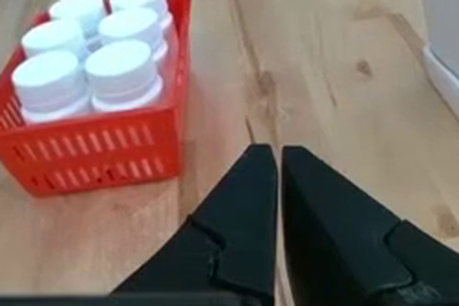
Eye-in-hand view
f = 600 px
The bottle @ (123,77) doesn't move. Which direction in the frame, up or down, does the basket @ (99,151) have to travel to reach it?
up
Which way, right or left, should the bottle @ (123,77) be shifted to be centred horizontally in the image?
right
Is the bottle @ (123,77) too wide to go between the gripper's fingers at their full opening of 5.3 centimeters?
no
